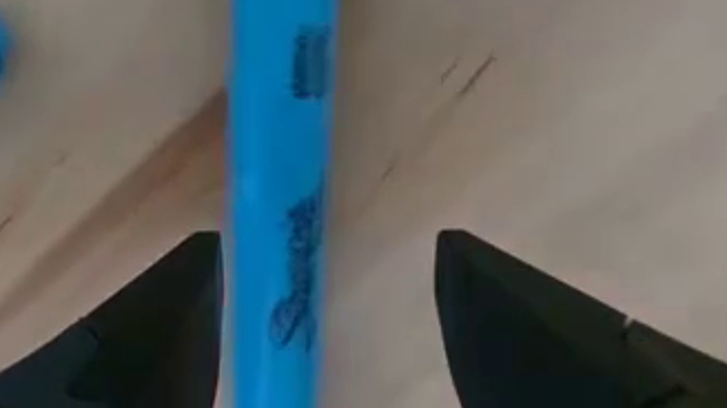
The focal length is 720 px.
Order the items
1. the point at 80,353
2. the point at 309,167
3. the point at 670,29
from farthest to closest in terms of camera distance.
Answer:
the point at 670,29
the point at 309,167
the point at 80,353

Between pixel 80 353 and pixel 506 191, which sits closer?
pixel 80 353

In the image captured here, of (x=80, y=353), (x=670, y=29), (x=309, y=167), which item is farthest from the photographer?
(x=670, y=29)

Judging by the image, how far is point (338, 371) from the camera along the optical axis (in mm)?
150

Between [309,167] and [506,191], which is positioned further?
[506,191]

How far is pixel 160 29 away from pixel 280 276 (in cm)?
5.0

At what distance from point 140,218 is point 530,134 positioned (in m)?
0.077

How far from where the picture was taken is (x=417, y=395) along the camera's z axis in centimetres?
15.4

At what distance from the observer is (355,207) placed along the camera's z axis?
14.1 cm

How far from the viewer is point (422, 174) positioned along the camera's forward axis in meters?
0.141

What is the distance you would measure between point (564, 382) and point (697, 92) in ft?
0.297

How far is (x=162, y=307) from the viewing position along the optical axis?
0.077 meters

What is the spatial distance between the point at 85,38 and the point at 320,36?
0.150 feet

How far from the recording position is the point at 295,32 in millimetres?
112

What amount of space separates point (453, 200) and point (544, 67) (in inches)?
1.19

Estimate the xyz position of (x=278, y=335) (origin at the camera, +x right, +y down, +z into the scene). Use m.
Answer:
(-0.015, 0.023, 0.127)

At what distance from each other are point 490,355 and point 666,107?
3.04 inches

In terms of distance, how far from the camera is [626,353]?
7.3 centimetres

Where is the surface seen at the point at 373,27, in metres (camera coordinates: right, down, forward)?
(0.002, -0.033, 0.132)

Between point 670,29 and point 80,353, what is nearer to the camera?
point 80,353

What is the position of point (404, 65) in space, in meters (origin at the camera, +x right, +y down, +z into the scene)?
(0.007, -0.026, 0.135)

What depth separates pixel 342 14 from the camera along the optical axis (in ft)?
0.429

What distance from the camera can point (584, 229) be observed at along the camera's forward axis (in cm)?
14.9
